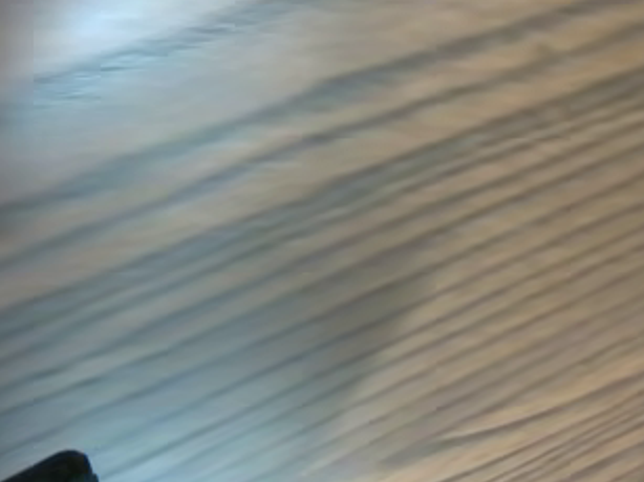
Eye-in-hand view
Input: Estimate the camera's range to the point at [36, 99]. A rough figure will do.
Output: About 5 inches
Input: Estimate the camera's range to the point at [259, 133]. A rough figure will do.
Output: About 6 inches
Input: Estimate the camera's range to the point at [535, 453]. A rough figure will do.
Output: About 8 inches
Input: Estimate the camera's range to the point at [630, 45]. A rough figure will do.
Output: About 7 inches
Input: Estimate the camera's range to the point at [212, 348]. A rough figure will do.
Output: About 6 inches
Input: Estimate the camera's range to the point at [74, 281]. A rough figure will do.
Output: About 5 inches
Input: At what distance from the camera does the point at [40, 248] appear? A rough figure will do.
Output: About 5 inches
